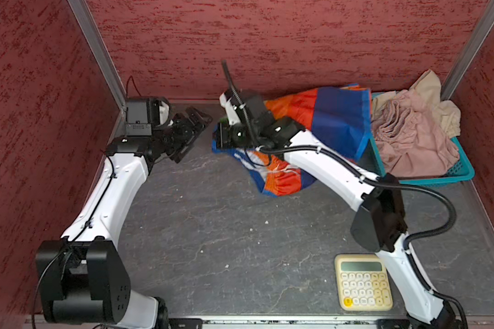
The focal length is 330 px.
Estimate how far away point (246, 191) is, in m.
1.01
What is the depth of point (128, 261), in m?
0.86
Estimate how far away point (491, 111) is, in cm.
100.9
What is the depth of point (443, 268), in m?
0.87
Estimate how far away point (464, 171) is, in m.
0.95
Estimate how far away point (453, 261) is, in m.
0.87
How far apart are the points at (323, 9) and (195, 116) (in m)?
0.53
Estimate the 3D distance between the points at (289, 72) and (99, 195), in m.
0.80
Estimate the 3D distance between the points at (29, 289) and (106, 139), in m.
0.53
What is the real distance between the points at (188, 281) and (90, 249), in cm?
46.8
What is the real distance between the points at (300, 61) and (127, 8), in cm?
56.7
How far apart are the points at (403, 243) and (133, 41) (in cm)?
97.8
